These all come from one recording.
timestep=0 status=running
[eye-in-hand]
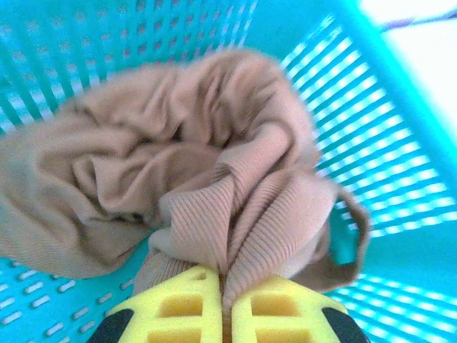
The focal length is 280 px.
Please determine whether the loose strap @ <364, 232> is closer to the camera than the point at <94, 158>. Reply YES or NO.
NO
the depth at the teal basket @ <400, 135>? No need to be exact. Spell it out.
nineteen centimetres
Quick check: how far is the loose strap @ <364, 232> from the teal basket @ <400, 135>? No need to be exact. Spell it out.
eight centimetres
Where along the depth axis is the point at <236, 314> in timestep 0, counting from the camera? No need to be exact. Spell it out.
six centimetres
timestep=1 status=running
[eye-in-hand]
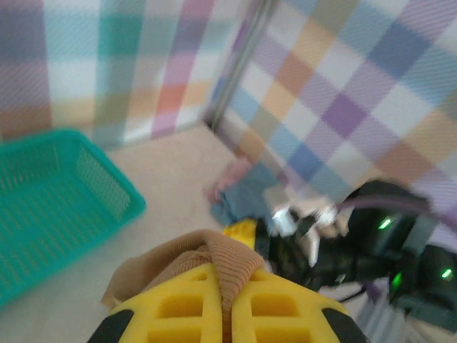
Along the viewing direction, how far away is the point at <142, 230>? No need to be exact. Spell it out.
sixty-two centimetres
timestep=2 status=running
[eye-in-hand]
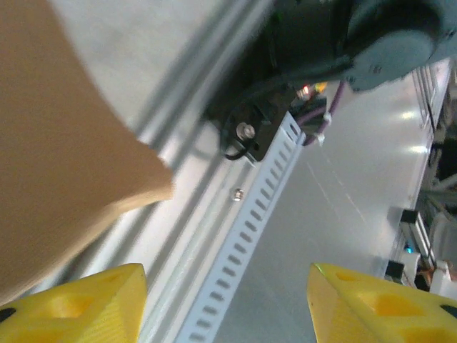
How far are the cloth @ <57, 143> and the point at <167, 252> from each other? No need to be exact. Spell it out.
ten centimetres
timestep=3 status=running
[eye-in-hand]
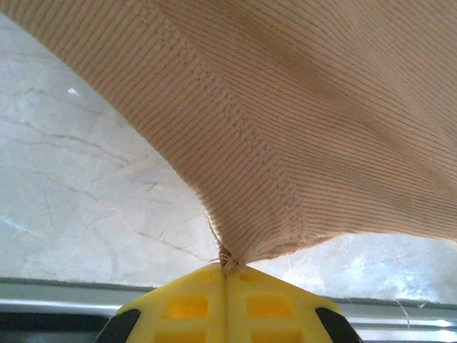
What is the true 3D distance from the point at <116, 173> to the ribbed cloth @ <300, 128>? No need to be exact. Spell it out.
seven centimetres
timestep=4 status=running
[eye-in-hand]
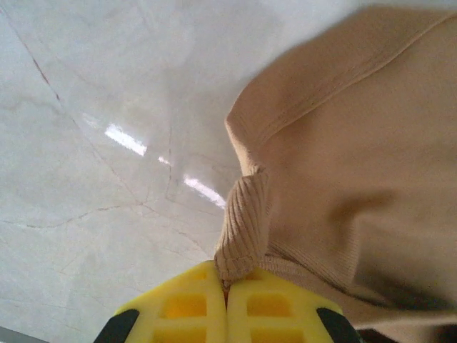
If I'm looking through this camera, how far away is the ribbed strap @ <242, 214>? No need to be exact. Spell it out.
eight centimetres
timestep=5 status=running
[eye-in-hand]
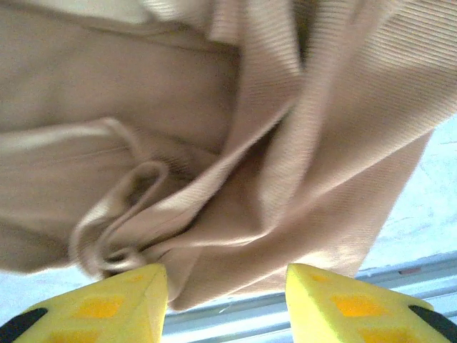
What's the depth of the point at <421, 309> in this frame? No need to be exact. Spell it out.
six centimetres
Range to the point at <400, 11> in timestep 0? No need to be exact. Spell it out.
thirty-seven centimetres
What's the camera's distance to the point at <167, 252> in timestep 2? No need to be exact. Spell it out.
nineteen centimetres
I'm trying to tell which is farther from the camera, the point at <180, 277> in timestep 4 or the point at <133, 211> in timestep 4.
the point at <133, 211> in timestep 4
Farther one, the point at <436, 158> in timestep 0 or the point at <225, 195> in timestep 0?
the point at <436, 158> in timestep 0
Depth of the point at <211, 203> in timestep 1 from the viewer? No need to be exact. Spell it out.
seventy-four centimetres
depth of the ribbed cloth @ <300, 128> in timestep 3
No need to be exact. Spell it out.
ten centimetres
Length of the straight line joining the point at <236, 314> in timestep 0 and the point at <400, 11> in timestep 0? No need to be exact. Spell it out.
forty-six centimetres
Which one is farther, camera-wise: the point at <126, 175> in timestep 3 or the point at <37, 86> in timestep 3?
the point at <126, 175> in timestep 3
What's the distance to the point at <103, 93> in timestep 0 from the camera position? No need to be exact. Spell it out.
sixteen centimetres
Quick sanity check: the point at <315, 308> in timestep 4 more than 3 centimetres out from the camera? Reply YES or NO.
YES
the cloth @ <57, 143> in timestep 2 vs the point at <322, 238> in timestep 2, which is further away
the point at <322, 238> in timestep 2
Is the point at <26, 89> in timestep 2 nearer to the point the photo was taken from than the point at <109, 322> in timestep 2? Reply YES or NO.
NO
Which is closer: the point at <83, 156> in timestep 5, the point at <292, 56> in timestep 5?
the point at <292, 56> in timestep 5
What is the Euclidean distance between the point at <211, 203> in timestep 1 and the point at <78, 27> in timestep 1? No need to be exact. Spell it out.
forty-seven centimetres
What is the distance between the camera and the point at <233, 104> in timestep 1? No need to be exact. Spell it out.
ninety-three centimetres
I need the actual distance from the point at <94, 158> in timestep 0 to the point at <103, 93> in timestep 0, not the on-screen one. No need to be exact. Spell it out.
four centimetres
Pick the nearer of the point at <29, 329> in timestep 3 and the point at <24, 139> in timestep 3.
the point at <24, 139> in timestep 3
